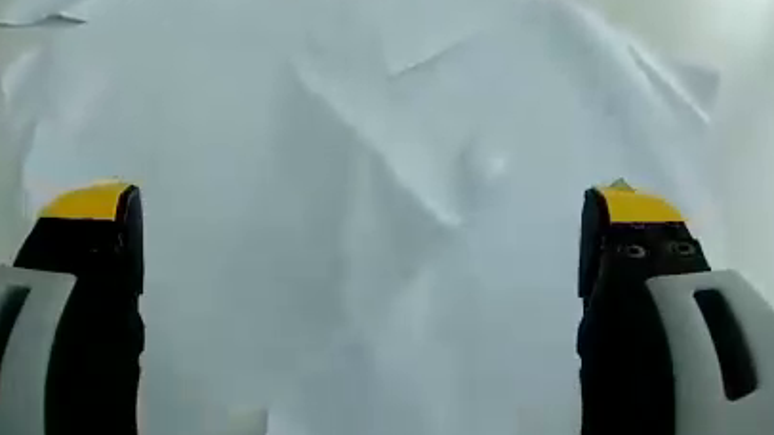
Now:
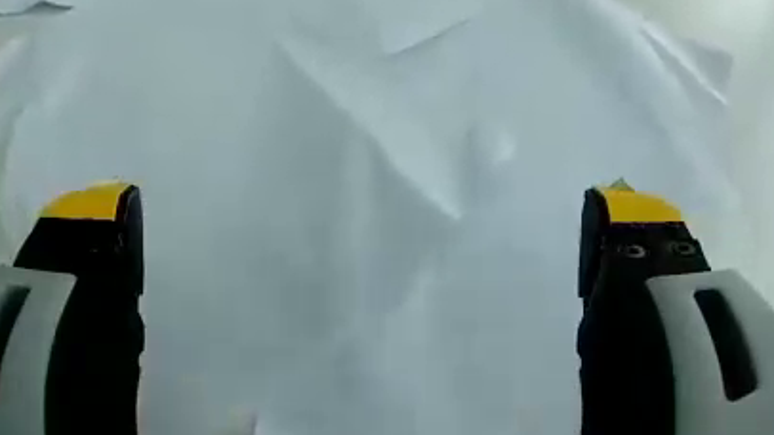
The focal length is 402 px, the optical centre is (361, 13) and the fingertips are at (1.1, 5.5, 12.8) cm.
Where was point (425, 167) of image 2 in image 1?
[425, 178]
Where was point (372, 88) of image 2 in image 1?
[376, 105]
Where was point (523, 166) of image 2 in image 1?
[517, 178]
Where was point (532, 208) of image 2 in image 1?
[525, 218]
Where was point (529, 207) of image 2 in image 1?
[522, 216]
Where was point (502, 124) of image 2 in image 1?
[498, 139]
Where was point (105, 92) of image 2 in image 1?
[121, 105]
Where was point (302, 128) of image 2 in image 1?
[306, 142]
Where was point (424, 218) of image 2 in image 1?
[424, 225]
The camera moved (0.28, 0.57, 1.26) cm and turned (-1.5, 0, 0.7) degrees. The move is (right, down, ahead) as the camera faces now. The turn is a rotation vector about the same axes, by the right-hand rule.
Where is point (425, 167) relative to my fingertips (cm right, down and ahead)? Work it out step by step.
Match in image 1: (425, 178)
Lens distortion: small
Corrected for the turn = (425, 178) rotated by (1.5, 0, -0.7) degrees = (426, 165)
Parallax in y = 165 − 167 = -2 px, too small to triangulate
Depth by eye ≈ 15.6 cm
Right of the camera ≈ 2.7 cm
Down from the camera ≈ 6.4 cm
Offset = (right, down, depth) − fingertips = (2.7, 6.4, 15.6) − (1.1, 5.5, 12.8) = (1.6, 0.9, 2.8) cm
Between the fingers? no
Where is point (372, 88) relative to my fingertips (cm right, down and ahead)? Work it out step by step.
Match in image 1: (376, 105)
Lens distortion: small
Corrected for the turn = (376, 105) rotated by (1.5, 0, -0.7) degrees = (377, 94)
Parallax in y = 94 − 88 = 6 px, too small to triangulate
Depth by eye ≈ 19.5 cm
Right of the camera = (x − centre x) × depth ÷ focal length = (372 − 361) × 19.5 ÷ 402 = 0.5 cm
Down from the camera = (y − centre y) × depth ÷ focal length = (88 − 13) × 19.5 ÷ 402 = 3.6 cm
Offset = (right, down, depth) − fingertips = (0.5, 3.6, 19.5) − (1.1, 5.5, 12.8) = (-0.6, -1.9, 6.7) cm
Between the fingers? no
